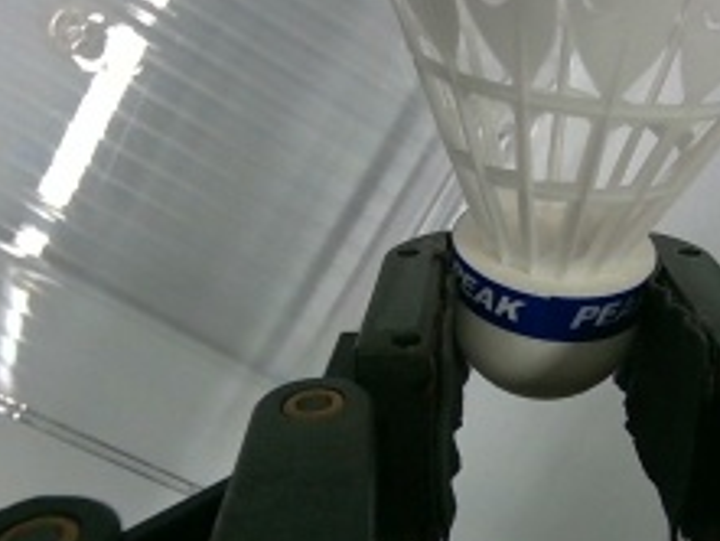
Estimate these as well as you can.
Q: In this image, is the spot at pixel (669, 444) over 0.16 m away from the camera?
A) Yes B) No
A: B
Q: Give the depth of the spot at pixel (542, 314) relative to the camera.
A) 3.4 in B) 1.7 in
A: A
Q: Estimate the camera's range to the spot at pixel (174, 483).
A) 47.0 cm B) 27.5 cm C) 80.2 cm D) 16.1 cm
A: B
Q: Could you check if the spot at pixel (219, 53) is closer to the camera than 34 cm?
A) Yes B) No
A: A
